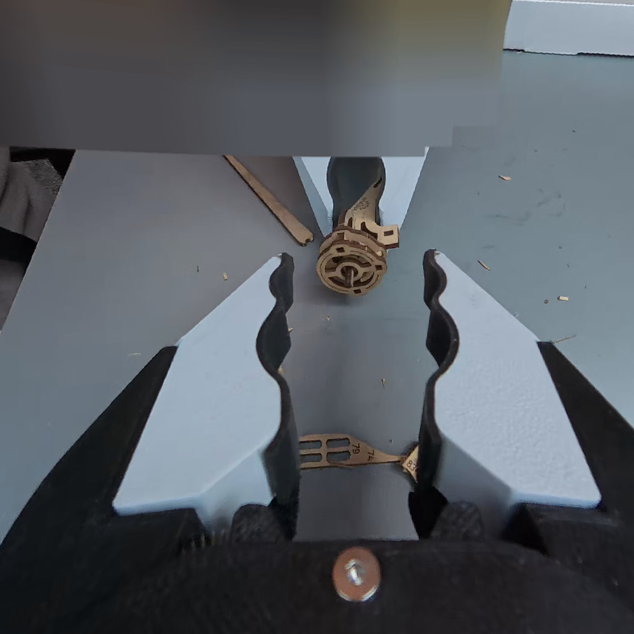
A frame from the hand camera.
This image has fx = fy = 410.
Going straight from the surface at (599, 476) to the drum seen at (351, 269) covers 12.4 cm.
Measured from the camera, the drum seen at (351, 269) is 17.3 cm away.
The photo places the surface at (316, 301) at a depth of 19.8 cm.
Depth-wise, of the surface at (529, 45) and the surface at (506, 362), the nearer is the surface at (506, 362).
